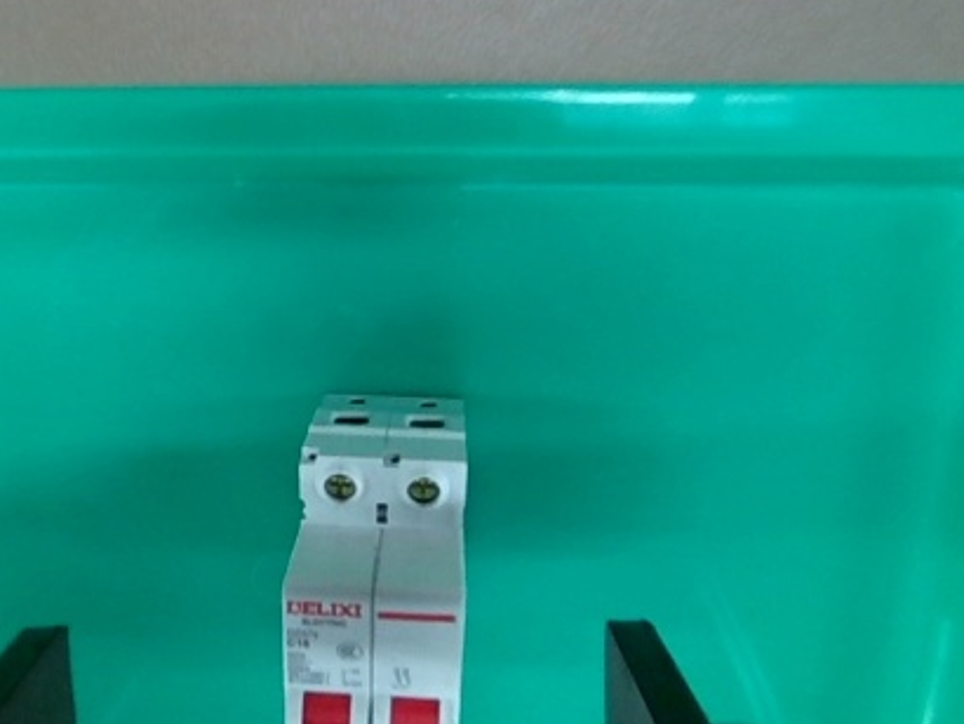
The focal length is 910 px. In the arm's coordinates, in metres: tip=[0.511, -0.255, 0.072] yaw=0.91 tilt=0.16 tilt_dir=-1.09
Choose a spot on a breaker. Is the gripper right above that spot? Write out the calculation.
Breaker: pixel (382, 586)
Where the gripper would land: (345, 602)
Error right in the image ≈ 0.007 m
Error up in the image ≈ 0.002 m
Image right, in the arm's axes = (cos(yaw), sin(yaw)) = (cos(0.91), sin(0.91)) = (0.614, 0.790)
Image up, in the arm's axes = (-sin(yaw), cos(yaw)) = (-0.790, 0.614)
Move = error right × image right + error up × image up = 0.007 × (0.614, 0.790) + 0.002 × (-0.790, 0.614) = (0.003, 0.007) m
Target = tip + move = (0.511, -0.255) + (0.003, 0.007) = (0.514, -0.248) m
Distance to move = √(0.003² + 0.007²) = 0.008 m
Lined up (within 0.02 m)? 0.008 < 0.02, so yes
